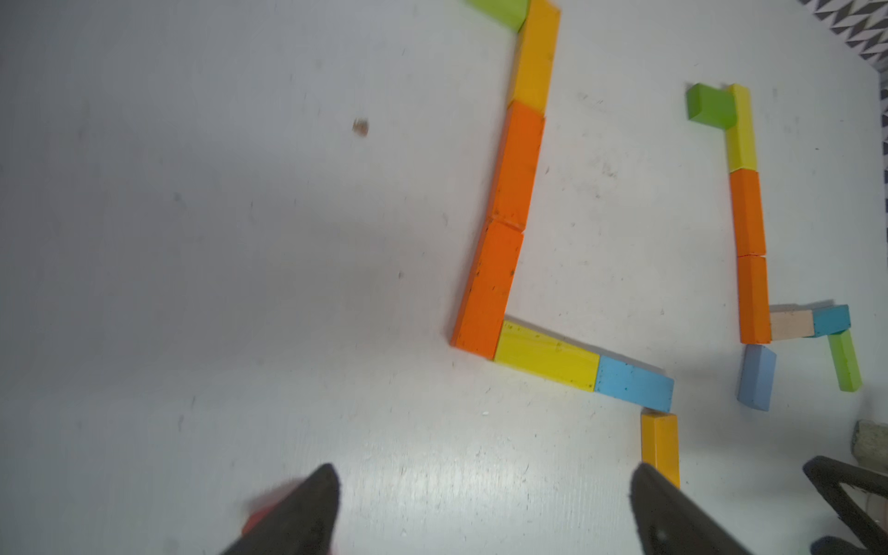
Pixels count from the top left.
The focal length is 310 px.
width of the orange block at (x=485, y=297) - 1.2 in.
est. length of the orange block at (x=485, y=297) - 3.5 in.
